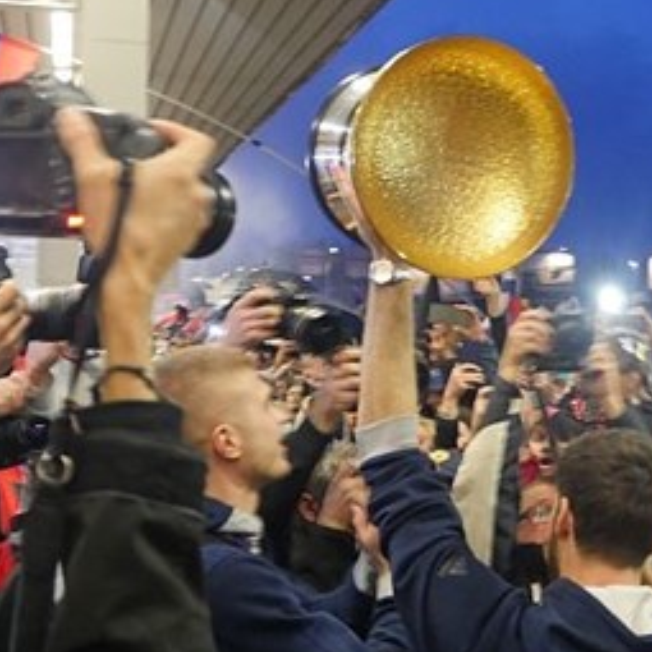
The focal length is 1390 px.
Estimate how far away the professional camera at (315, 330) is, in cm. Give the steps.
Opposite edges: (279, 327), (362, 327)
Actual size ≈ 22.2 cm
Size in pixels = 362 − 279 = 83 px
Depth = focal length × actual size / size in pixels = 1390 × 22.2 / 83 = 371.8 cm
